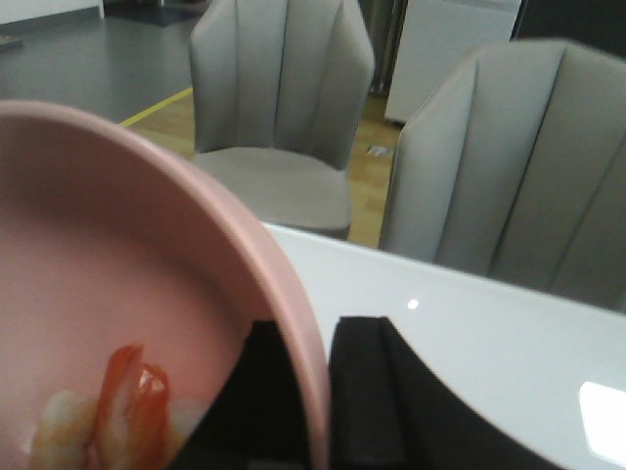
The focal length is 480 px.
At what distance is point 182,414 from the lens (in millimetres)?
150

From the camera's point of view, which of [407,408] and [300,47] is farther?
[300,47]

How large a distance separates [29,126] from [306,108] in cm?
135.2

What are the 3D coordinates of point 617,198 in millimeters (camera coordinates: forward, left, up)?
(830, -525, 43)

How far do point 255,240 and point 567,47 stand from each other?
102.0cm

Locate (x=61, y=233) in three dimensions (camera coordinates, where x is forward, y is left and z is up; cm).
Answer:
(14.7, 7.5, -0.3)

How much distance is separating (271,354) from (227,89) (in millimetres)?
1374

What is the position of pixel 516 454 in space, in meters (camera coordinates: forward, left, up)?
(0.069, -0.029, -0.033)

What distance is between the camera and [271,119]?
1.469 metres

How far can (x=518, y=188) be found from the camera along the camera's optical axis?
0.951 metres

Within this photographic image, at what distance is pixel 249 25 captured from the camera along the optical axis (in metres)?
1.327

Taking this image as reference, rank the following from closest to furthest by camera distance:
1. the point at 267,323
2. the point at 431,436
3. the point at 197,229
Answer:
the point at 431,436, the point at 267,323, the point at 197,229

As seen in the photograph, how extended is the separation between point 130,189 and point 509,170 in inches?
36.38

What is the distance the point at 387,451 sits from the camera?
7.6cm

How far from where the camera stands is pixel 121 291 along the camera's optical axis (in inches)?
6.14

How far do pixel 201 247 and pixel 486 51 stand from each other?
0.902m

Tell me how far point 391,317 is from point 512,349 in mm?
112

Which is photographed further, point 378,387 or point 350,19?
point 350,19

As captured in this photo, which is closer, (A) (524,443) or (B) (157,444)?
(B) (157,444)

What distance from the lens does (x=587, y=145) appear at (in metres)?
0.864

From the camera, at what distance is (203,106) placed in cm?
136.2

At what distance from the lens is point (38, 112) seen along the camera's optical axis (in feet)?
0.344

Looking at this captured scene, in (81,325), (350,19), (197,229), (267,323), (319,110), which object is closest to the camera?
(267,323)
